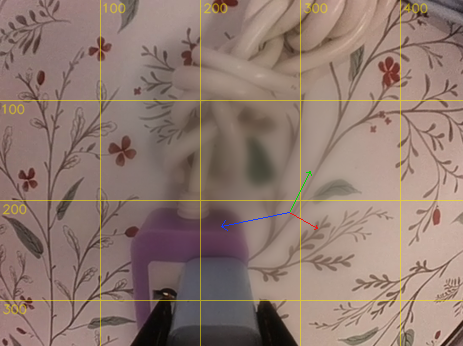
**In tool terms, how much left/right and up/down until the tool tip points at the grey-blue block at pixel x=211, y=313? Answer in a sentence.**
The sideways and vertical offset from the gripper's axis to the grey-blue block at pixel x=211, y=313 is 0.1 centimeters to the left and 1.7 centimeters up.

